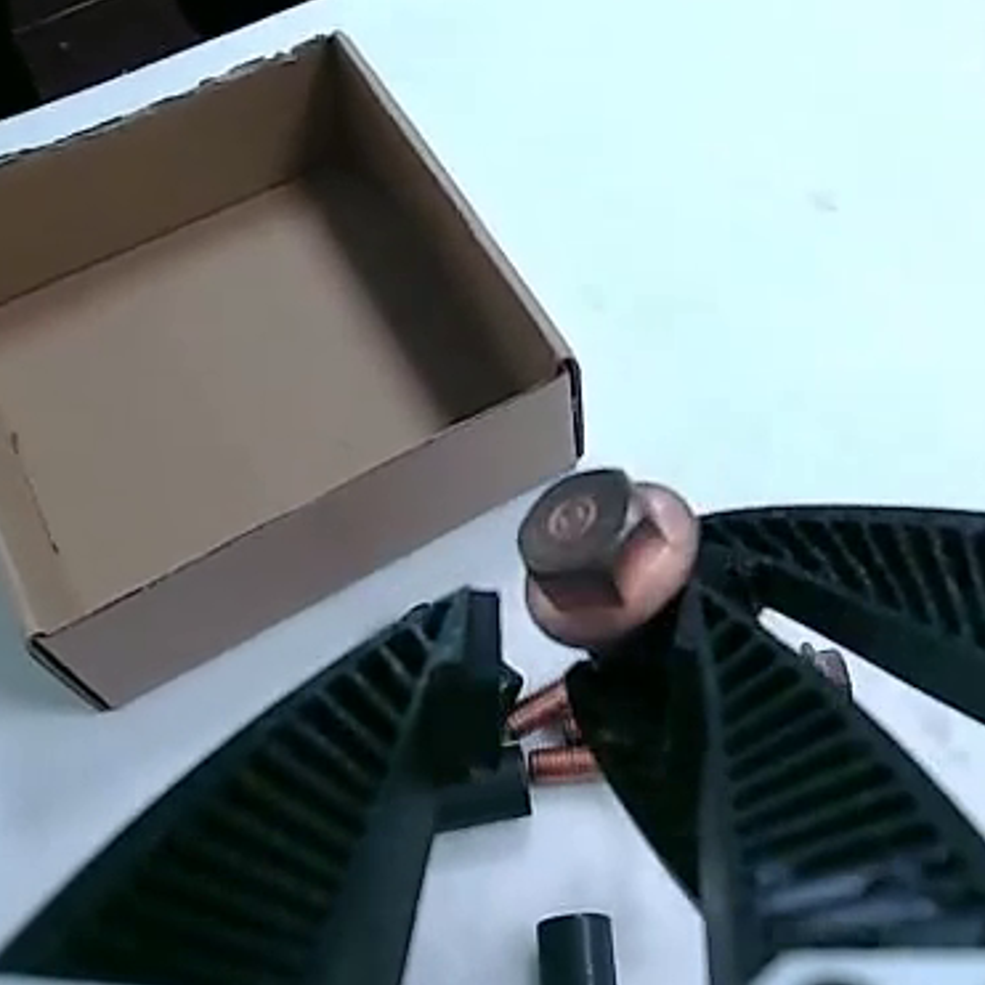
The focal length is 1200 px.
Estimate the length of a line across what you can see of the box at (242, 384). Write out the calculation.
Real size ~ 15.9 cm
Opposite edges: (112, 123), (344, 586)
Size in the image = sqrt((344 - 112)**2 + (586 - 123)**2) = 518 px
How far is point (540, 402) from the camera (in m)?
0.315
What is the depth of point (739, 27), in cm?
44.4
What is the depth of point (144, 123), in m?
0.365
